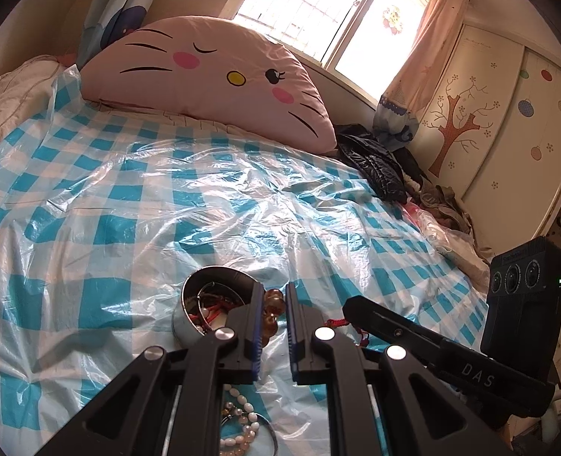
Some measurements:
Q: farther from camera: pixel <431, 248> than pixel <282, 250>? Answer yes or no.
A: yes
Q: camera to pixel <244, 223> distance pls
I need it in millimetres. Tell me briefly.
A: The estimated depth of pixel <244, 223> from the camera is 381 millimetres.
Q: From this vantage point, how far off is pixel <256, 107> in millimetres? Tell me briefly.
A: Relative to the camera, pixel <256, 107> sits at a depth of 753 millimetres.
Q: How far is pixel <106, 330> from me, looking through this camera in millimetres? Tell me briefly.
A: The estimated depth of pixel <106, 330> from the camera is 145 millimetres.
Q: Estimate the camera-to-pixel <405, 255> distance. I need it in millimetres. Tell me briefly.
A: Pixel <405, 255> is at a depth of 577 millimetres.
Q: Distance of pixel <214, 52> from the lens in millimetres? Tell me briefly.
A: Measured from the camera, pixel <214, 52> is 607 millimetres away.
